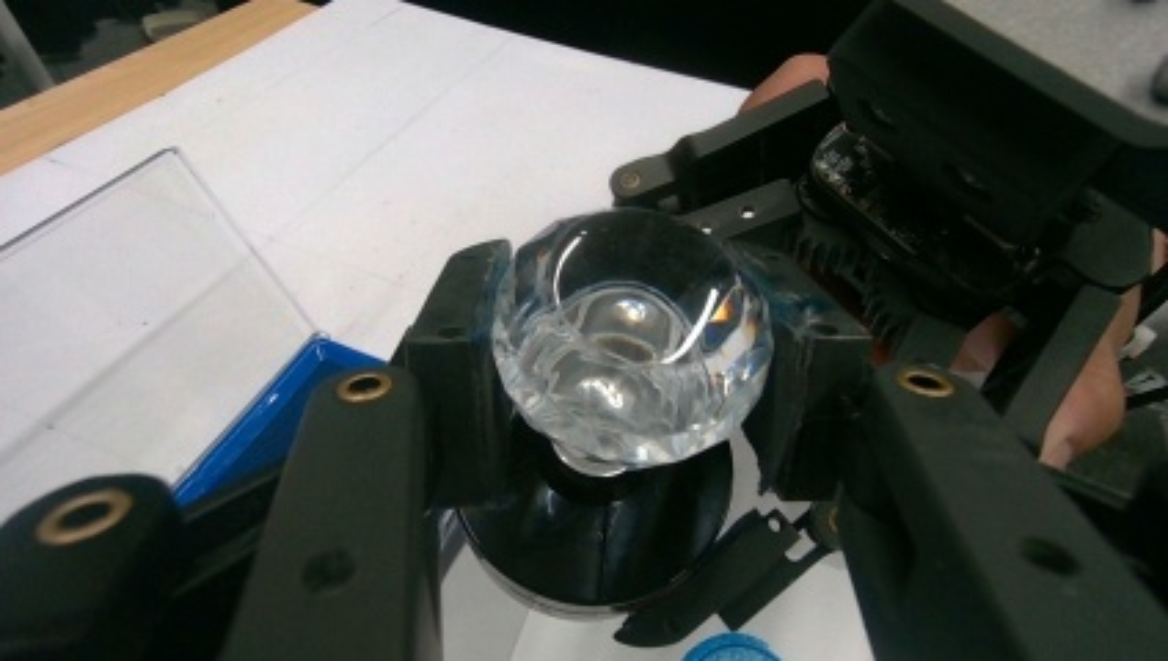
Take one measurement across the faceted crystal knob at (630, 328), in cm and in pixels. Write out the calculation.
Physical size ~ 4.1 cm
Edges: (607, 214), (657, 463)
Size in pixels = sqrt((657 - 607)**2 + (463 - 214)**2) = 254 px
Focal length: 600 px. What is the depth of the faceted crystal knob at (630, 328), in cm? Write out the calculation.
Depth = focal length * physical size / size in pixels = 600 * 4.1 / 254 = 9.7 cm
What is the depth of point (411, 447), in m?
0.07
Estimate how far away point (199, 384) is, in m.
0.24
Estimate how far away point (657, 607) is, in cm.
11.1
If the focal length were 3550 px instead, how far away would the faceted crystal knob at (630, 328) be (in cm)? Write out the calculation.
Depth = focal length * physical size / size in pixels = 3550 * 4.1 / 254 = 57.3 cm
